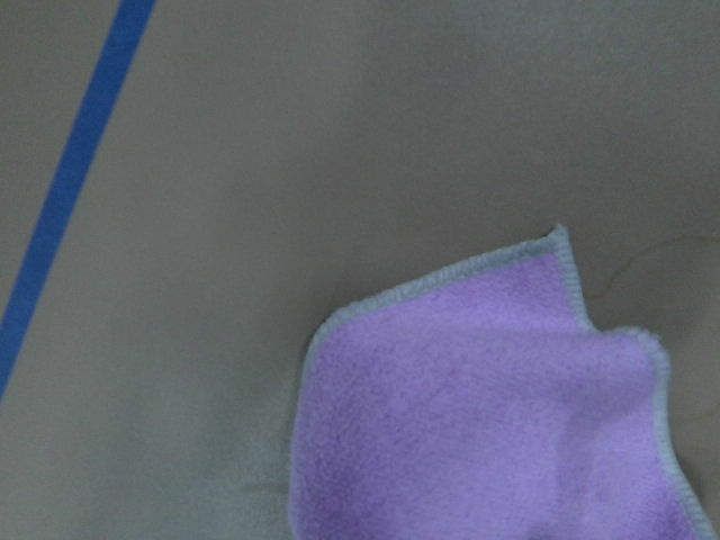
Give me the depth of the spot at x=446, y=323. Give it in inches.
Approximately 6.1 in.

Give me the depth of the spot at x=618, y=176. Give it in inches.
Approximately 5.9 in.

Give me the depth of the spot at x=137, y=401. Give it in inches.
Approximately 7.1 in.

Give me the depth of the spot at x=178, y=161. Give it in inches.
Approximately 6.1 in.

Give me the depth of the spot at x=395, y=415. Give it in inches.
Approximately 5.9 in.

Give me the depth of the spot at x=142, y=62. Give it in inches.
Approximately 5.8 in.

